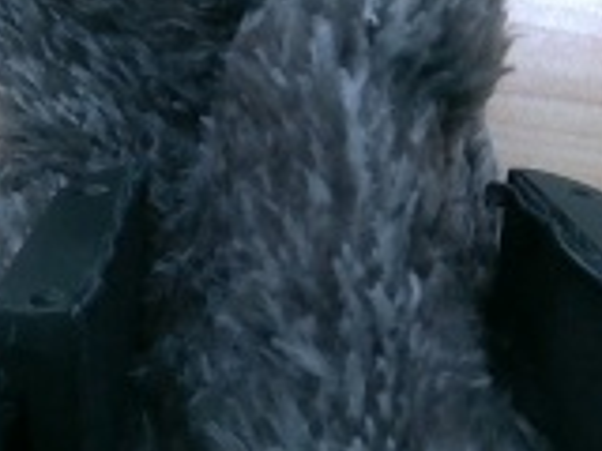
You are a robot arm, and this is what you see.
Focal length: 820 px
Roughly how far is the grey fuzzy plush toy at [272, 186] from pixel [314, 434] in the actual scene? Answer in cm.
2.4
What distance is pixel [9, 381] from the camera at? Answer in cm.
6.8
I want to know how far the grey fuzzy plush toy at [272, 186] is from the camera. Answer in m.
0.082
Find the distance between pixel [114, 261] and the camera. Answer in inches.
3.1
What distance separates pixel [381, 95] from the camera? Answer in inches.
3.2
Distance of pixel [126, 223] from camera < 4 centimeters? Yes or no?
No.
